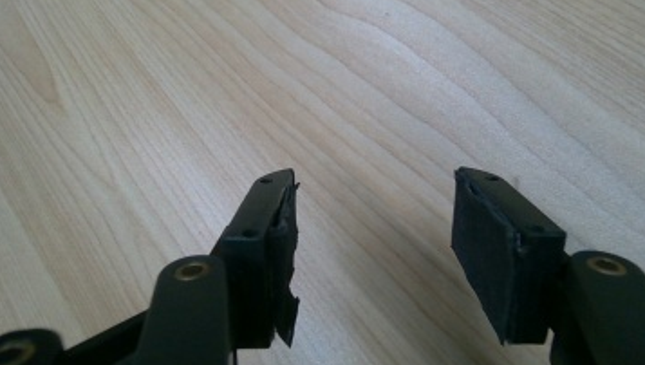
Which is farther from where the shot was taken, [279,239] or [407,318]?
[407,318]

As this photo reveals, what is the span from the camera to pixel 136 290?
0.462ft

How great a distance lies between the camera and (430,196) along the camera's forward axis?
0.12 metres

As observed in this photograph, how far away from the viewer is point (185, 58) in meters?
0.16

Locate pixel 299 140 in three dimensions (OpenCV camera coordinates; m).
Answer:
(-0.008, -0.015, 0.139)

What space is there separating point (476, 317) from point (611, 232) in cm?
4.6

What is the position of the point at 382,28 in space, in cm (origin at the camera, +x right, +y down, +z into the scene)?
(2.2, -5.7, 14.2)

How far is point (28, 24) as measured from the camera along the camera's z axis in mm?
187

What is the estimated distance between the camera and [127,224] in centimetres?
14.8

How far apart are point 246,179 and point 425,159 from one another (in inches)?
2.45

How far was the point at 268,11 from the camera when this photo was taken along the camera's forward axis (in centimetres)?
15.6

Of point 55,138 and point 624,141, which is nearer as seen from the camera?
point 624,141

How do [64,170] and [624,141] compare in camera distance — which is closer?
[624,141]

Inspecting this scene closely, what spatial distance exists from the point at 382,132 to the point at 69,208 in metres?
0.12

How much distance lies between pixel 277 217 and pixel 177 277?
2.2 centimetres

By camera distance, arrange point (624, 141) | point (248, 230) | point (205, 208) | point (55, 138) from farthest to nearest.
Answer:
point (55, 138)
point (205, 208)
point (624, 141)
point (248, 230)

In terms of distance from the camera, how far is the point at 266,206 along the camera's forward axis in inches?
3.21

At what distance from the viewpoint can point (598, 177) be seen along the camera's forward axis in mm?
113

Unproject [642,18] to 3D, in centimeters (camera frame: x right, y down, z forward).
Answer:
(10.4, -5.3, 12.0)

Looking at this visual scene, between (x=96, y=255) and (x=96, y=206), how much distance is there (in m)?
0.02

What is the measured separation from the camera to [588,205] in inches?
4.42

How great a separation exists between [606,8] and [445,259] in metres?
0.10

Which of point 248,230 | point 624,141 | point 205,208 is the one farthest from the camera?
point 205,208
